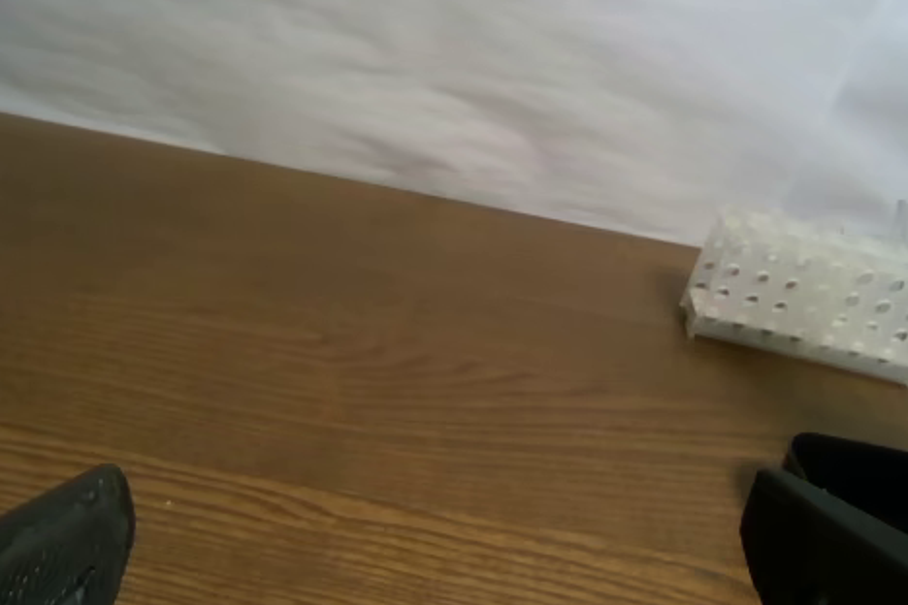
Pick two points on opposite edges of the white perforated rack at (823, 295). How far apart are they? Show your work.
Actual size ≈ 9.6 cm
Edges: (815, 360), (845, 236)
Apparent size = √((845 − 815)² + (360 − 236)²) = 128 px
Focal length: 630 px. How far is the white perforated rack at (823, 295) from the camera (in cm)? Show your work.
Depth = focal length × actual size / apparent size = 630 × 9.6 / 128 = 47.2 cm
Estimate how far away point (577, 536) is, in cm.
31.0
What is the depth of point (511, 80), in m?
0.58
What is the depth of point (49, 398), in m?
0.33
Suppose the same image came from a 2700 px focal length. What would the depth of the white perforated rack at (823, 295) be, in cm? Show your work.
Depth = focal length × actual size / apparent size = 2700 × 9.6 / 128 = 202.5 cm
